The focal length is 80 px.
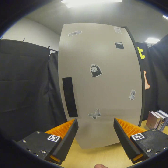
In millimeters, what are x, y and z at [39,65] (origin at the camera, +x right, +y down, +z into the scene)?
(-765, -344, 1059)

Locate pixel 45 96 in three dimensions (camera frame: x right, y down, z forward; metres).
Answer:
(-0.654, 0.233, 1.136)

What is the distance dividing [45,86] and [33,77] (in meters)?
0.29

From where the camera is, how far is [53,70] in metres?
1.18

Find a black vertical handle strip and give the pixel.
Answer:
(69, 96)

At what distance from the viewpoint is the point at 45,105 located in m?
1.09

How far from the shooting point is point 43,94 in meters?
1.10

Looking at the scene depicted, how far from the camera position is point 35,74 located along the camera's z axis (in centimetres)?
99.0

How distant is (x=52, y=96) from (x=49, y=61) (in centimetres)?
71.7

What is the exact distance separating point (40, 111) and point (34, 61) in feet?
2.94

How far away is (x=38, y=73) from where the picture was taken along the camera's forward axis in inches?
41.29

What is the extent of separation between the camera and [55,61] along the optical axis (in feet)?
3.94

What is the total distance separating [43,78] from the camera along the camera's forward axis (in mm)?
1140

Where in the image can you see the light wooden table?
(103, 156)

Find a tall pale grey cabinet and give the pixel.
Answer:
[103,77]

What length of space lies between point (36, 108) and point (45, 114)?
0.20 metres

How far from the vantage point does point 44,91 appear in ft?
3.72
